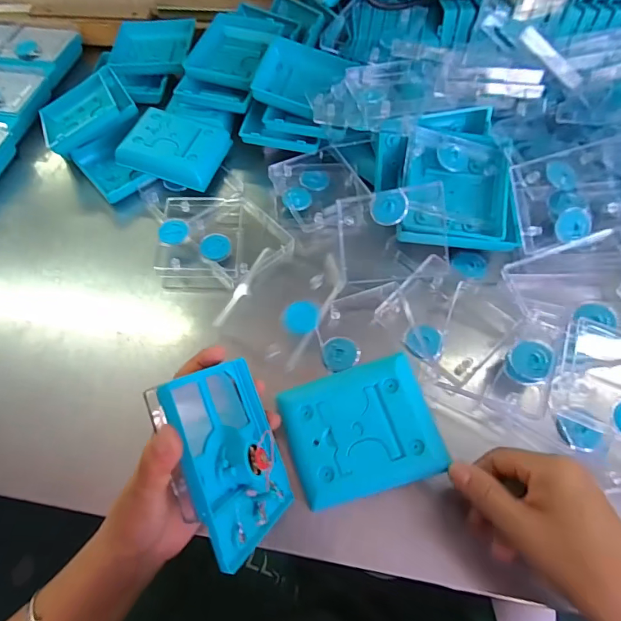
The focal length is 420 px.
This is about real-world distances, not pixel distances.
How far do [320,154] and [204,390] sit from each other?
1.065ft

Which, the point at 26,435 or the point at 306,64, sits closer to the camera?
the point at 26,435

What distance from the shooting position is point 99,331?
1.253 feet

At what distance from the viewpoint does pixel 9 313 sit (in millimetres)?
382

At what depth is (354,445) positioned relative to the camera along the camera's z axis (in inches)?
12.61

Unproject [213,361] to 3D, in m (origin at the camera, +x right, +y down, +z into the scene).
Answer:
(-0.075, 0.038, 0.308)

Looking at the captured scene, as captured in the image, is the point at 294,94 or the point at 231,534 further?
the point at 294,94

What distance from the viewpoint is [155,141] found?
0.451 meters

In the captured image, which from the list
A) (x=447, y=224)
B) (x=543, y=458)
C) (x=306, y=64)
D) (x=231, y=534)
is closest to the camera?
(x=231, y=534)

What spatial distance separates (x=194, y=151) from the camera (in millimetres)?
458

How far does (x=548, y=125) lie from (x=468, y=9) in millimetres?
153

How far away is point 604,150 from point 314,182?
11.37 inches

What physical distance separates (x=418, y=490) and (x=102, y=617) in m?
0.251

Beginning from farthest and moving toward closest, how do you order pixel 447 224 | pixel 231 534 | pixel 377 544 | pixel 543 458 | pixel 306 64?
1. pixel 306 64
2. pixel 447 224
3. pixel 377 544
4. pixel 543 458
5. pixel 231 534

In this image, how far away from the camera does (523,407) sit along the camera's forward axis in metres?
0.396

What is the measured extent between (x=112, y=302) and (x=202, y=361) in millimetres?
162

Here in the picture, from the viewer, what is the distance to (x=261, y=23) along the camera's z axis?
528 mm

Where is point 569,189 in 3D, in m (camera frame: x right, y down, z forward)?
(0.251, -0.120, 0.455)

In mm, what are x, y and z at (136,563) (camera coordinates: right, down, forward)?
(-116, 167, 263)

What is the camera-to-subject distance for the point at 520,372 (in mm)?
375

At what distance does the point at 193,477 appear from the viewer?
9.39 inches

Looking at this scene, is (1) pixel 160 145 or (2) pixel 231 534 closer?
(2) pixel 231 534

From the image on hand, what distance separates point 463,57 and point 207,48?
31.0 centimetres
